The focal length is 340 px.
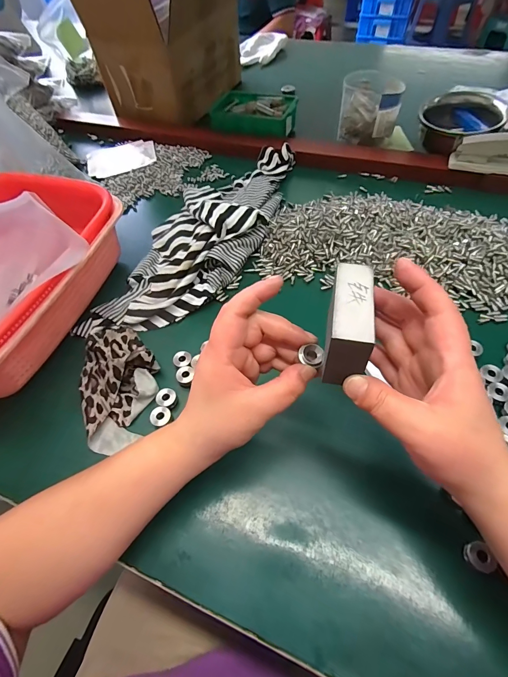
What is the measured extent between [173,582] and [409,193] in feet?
1.891

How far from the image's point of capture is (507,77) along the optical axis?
804 millimetres

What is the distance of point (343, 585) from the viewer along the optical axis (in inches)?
9.81

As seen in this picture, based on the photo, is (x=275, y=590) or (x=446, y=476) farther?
(x=275, y=590)

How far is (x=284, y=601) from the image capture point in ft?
0.809

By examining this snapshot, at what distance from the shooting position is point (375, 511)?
1.099ft

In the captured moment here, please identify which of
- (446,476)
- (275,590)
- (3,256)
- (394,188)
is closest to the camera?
(446,476)

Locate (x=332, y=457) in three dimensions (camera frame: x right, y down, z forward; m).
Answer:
(0.084, 0.127, 0.359)

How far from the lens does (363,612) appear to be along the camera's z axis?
0.240m

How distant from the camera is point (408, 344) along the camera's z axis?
0.795 feet

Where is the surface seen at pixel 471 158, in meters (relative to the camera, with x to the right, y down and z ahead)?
(0.322, -0.266, 0.497)

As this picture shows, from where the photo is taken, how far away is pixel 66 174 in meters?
0.515

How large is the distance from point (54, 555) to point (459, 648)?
28.0cm

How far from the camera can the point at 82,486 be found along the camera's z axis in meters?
0.246

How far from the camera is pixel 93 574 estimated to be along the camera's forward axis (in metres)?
0.242

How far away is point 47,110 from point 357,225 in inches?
27.03

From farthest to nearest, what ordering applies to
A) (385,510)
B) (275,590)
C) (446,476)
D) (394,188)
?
(394,188) → (385,510) → (275,590) → (446,476)

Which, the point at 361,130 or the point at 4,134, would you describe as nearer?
the point at 4,134

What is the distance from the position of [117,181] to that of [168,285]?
0.292m

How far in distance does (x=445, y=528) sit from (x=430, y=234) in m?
0.341

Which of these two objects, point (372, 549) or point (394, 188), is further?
point (394, 188)

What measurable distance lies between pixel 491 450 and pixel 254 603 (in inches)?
7.70

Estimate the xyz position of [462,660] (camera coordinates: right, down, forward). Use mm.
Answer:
(140, 216, 226)
